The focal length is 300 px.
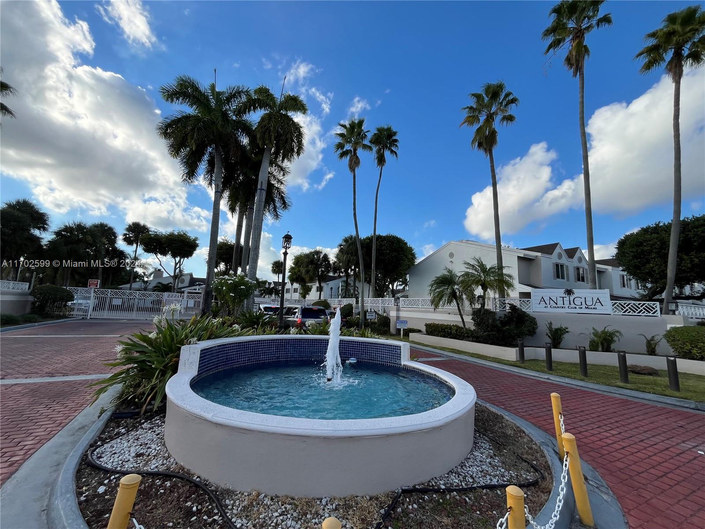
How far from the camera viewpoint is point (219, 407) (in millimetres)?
3168

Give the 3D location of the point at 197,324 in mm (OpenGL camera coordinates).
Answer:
(-3461, -1344, -6695)

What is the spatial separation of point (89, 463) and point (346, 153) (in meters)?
24.3

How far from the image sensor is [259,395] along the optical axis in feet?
16.6

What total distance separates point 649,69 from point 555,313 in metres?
13.3

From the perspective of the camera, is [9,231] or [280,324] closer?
[280,324]

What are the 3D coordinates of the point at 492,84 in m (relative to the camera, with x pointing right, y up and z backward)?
(8.13, 10.43, -17.41)

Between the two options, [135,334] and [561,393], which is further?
[561,393]

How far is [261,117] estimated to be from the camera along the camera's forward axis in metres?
16.5

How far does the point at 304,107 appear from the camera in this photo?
16781mm

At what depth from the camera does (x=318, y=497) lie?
2.66 meters

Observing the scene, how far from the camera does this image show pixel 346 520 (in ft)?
8.02

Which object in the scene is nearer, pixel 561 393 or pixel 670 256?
pixel 561 393

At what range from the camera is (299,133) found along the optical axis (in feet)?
56.4

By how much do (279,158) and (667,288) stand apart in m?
20.9

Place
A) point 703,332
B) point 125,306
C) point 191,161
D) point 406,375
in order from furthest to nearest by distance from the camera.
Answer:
point 125,306
point 191,161
point 703,332
point 406,375

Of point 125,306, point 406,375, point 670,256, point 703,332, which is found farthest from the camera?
point 125,306

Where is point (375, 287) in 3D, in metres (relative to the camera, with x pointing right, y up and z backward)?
(2.83, -2.77, -36.59)

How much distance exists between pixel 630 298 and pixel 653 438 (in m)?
34.7

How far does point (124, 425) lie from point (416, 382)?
4974 millimetres

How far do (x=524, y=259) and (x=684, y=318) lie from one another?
1181 centimetres

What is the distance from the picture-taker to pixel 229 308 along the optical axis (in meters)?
12.6

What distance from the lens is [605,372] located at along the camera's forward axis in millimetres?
9453
